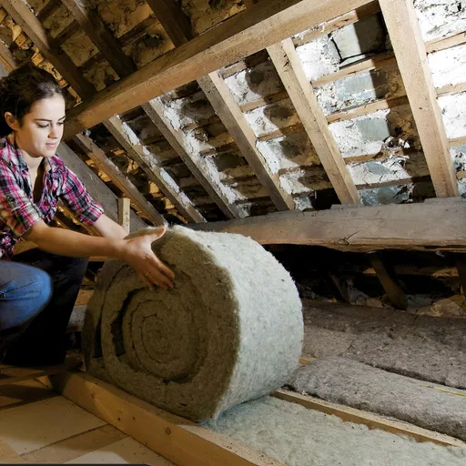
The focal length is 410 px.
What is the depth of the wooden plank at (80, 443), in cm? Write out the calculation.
Endpoints: (33, 463), (118, 430)
Real size ≈ 31.2 cm
Apparent size = √((118 - 33)² + (463 - 430)²) = 91 px
Depth = focal length · real size / apparent size = 410 · 31.2 / 91 = 140.6 cm
